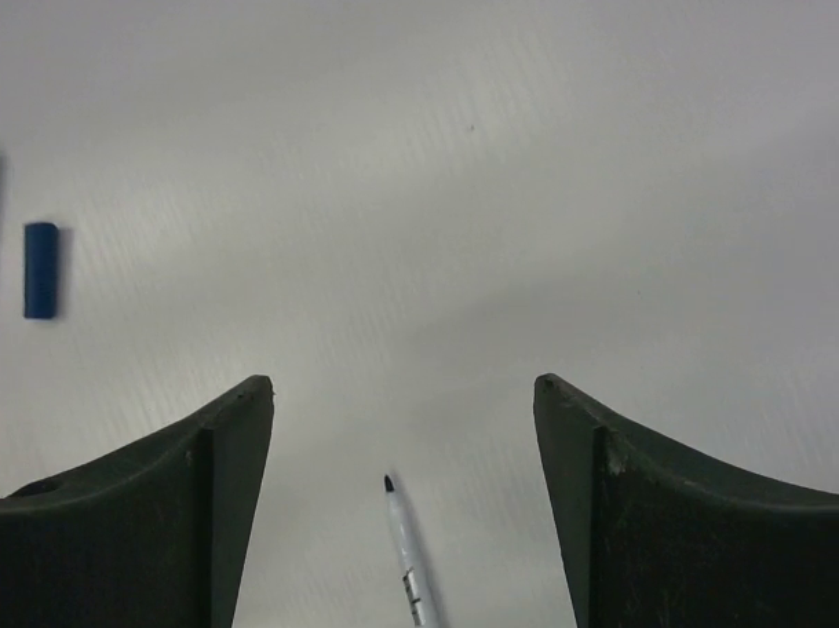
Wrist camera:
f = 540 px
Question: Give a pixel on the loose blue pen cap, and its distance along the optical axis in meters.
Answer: column 40, row 271, 0.229 m

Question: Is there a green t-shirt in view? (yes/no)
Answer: No.

